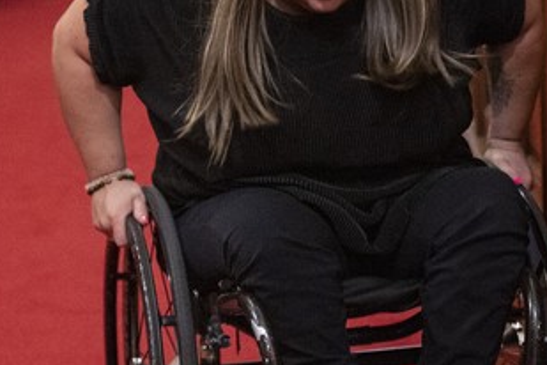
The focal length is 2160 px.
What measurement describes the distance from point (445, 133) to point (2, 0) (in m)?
5.41

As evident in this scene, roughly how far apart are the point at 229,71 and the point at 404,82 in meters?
0.25

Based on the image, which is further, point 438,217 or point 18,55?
point 18,55

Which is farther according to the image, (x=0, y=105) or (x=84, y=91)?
(x=0, y=105)

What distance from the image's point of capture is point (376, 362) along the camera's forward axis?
299 centimetres

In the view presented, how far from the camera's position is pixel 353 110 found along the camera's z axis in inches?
119

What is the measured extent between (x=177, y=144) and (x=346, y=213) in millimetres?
268

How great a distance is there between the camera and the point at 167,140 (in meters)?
3.09

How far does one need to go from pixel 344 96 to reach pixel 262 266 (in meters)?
0.30

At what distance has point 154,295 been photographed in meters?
2.83

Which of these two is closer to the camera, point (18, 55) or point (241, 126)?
point (241, 126)

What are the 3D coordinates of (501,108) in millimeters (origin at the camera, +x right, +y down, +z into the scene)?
(344, -111, 3248)

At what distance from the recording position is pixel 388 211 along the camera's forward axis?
303 centimetres

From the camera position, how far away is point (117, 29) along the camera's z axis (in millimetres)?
3085

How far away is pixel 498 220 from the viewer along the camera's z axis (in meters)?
2.91

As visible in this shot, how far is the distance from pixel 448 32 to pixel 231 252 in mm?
476

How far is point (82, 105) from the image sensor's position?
3158mm

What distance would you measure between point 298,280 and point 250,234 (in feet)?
0.30

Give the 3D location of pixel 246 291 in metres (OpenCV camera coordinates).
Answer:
(-0.04, 0.15, 2.90)

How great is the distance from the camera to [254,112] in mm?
2983

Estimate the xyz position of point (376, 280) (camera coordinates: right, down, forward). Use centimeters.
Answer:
(14, 14, 297)
